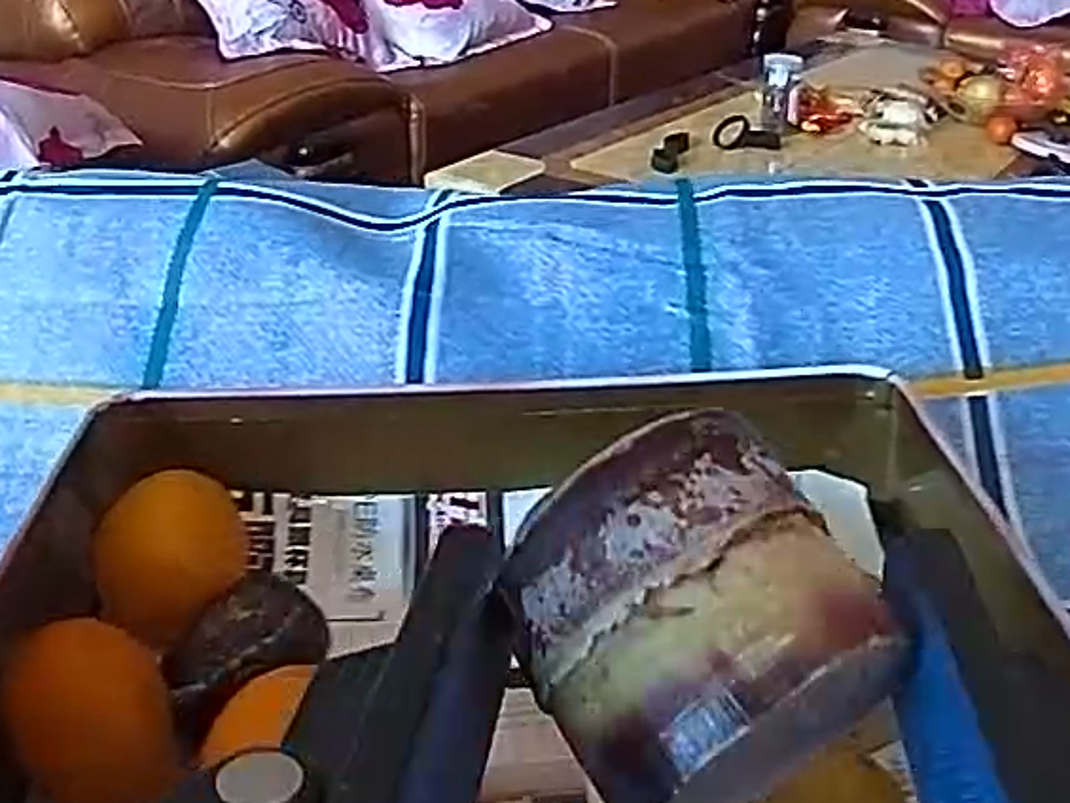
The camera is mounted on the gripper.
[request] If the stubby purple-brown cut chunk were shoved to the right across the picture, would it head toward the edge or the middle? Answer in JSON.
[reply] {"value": "the edge"}
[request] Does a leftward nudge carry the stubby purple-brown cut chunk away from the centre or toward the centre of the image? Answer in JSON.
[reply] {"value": "toward the centre"}
